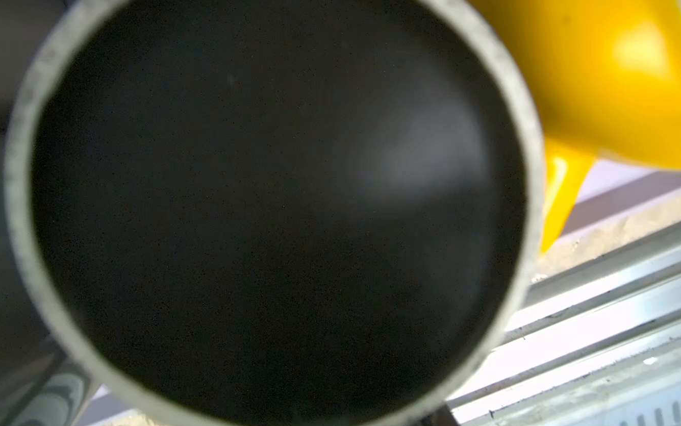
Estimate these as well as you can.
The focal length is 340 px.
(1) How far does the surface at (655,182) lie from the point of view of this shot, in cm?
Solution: 14.8 cm
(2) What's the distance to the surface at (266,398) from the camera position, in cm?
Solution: 6.3 cm
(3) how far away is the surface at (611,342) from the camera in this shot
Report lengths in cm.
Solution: 19.0 cm
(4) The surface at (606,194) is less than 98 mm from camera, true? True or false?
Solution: false
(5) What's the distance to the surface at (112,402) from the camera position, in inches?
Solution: 7.2 in
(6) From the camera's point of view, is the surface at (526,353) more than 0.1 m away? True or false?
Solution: true
